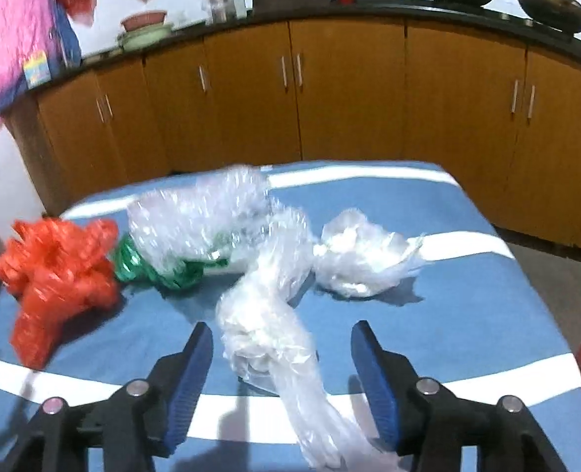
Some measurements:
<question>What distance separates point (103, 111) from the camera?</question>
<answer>~105.4 centimeters</answer>
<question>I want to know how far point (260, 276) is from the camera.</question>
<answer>~17.8 centimeters</answer>
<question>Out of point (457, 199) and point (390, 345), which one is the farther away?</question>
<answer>point (457, 199)</answer>
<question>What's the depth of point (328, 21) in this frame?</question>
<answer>~78.6 centimeters</answer>
